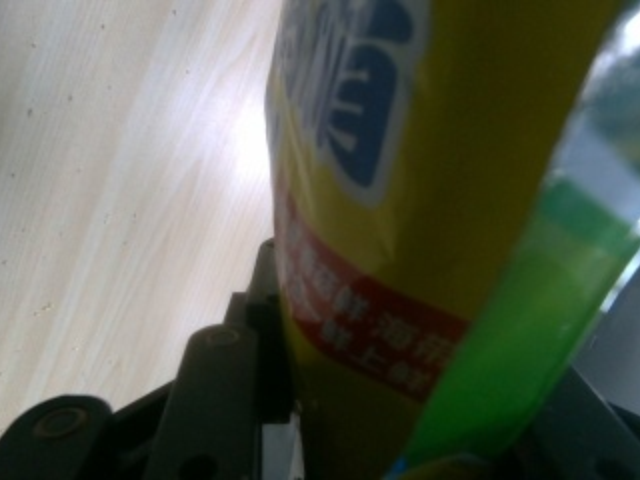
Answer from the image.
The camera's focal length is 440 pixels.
range to the surface at [153, 423]: 6.8 cm
depth of the surface at [215, 371]: 6.9 cm
closer to viewer the surface at [255, 229] vs the surface at [79, 351]: the surface at [79, 351]
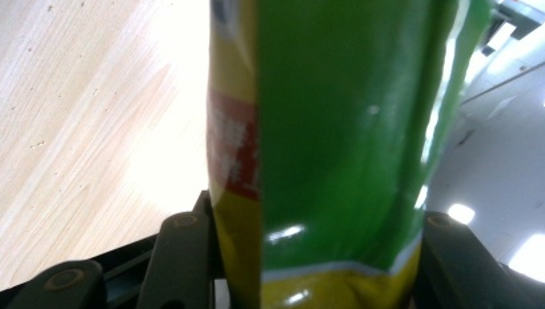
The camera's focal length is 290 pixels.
range to the bag seen at [333, 143]: 5.5 cm
depth of the surface at [87, 191]: 28.4 cm
closer to viewer the surface at [532, 145] vs the surface at [156, 139]: the surface at [156, 139]
